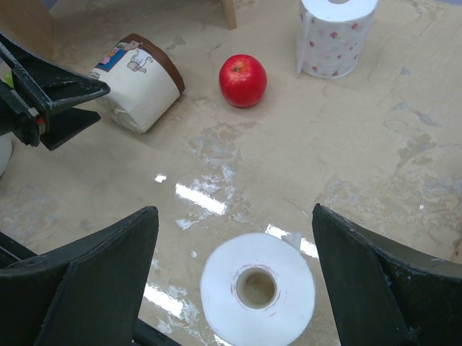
If the items were numbered upward starting from the bottom of the picture, which of the bare white roll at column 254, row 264 or the red apple gets the larger number? Answer: the red apple
If a level laser beam moves upward across the image from its bottom, which of the red apple or the bare white roll does it cross first? Answer: the bare white roll
If you set aside whichever of the red apple and the bare white roll is farther from the camera, is the red apple what remains? Answer: no
